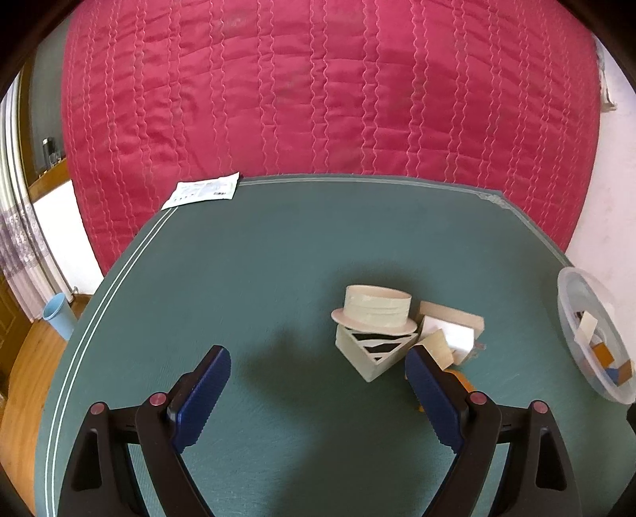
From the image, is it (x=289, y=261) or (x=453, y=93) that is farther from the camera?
(x=453, y=93)

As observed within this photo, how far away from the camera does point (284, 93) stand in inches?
14.53

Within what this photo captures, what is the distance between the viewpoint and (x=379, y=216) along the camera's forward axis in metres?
0.345

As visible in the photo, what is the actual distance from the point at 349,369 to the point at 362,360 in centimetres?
2.0

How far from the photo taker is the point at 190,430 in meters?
0.063

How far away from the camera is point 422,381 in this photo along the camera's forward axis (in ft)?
0.288

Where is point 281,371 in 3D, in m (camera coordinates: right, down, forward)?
(-0.028, 0.069, 0.171)

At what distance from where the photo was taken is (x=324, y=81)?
0.356m

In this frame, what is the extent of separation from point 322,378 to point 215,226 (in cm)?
26.7

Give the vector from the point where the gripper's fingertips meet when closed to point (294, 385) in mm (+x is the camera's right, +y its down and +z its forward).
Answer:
(-17, 41, 32)

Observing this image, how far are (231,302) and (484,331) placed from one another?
0.245 meters

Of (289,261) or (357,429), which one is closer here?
(357,429)

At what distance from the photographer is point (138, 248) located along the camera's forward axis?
0.292m

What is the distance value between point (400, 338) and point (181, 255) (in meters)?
0.270

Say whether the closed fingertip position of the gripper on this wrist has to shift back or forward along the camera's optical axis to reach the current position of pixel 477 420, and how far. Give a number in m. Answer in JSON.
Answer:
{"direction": "back", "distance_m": 0.076}

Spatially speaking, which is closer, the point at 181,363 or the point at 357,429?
the point at 357,429

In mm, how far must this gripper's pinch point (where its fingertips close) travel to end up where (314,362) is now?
55

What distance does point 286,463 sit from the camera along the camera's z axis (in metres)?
0.119

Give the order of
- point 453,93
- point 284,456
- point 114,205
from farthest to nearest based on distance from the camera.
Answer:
point 114,205, point 453,93, point 284,456

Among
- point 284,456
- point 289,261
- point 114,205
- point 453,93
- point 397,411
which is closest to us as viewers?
point 284,456

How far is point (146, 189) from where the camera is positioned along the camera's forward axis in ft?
1.488

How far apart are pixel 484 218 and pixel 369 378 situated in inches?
15.14

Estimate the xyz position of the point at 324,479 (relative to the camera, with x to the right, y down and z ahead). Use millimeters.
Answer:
(3, 122, 112)

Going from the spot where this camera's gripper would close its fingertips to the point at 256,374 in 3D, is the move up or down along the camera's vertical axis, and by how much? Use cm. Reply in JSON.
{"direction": "down", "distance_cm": 3.6}

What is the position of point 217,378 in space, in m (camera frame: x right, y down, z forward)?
(-0.044, 0.043, 0.093)

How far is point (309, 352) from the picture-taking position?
18.3cm

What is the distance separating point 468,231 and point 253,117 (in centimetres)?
44.4
